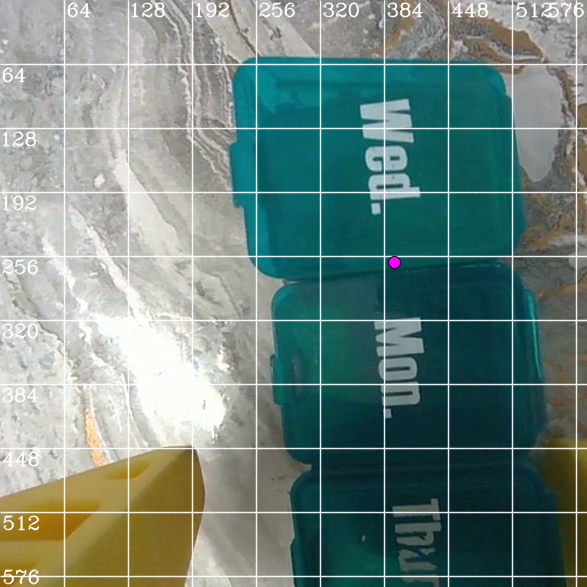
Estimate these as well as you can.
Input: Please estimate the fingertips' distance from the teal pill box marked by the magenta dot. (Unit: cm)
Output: 4.2 centimeters
